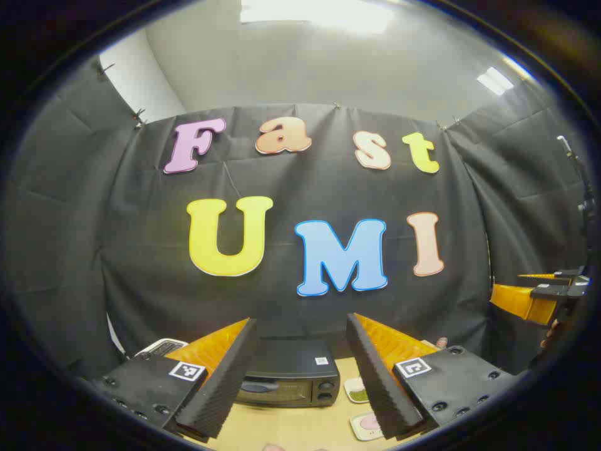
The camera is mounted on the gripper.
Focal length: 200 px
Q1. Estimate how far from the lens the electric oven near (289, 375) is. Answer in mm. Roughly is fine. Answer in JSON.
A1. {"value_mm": 353}

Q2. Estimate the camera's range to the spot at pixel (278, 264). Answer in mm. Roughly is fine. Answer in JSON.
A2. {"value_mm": 722}

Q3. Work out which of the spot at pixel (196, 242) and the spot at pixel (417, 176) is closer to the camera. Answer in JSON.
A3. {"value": "spot at pixel (196, 242)"}

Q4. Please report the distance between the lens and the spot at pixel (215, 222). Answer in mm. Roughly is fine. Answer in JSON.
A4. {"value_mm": 736}

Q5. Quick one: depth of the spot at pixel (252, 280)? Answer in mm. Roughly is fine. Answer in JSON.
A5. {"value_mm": 698}

